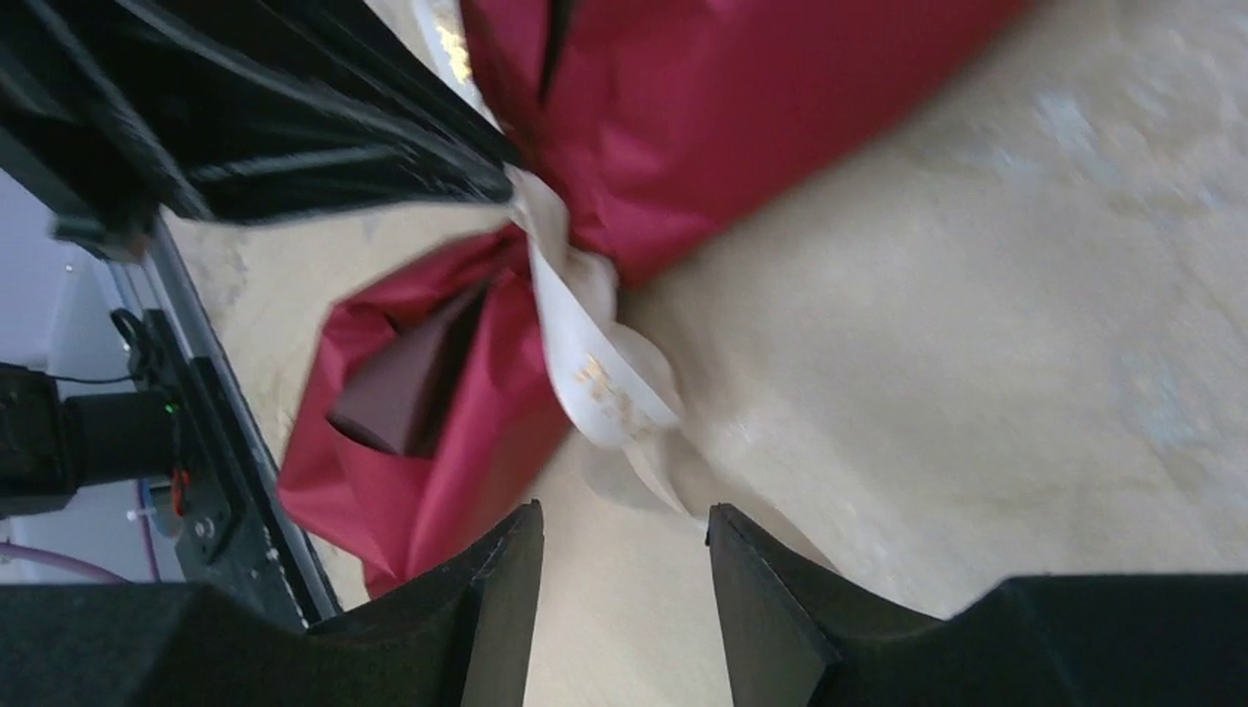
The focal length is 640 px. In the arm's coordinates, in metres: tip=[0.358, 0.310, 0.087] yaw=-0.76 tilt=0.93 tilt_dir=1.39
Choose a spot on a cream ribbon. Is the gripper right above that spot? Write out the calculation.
Cream ribbon: pixel (612, 379)
Going straight down, the gripper lands at: (762, 472)
Error right in the image ≈ -0.027 m
Error up in the image ≈ 0.032 m
Image right, in the arm's axes = (cos(yaw), sin(yaw)) = (cos(-0.76), sin(-0.76)) = (0.725, -0.689)
Image up, in the arm's axes = (-sin(yaw), cos(yaw)) = (0.689, 0.725)
Move = error right · image right + error up · image up = -0.027 · (0.725, -0.689) + 0.032 · (0.689, 0.725) = (0.002, 0.042) m
New position = tip + move = (0.358, 0.310) + (0.002, 0.042) = (0.360, 0.352) m
Distance to move = √(0.002² + 0.042²) = 0.042 m
Lined up (within 0.02 m)? 0.042 ≥ 0.02, so no
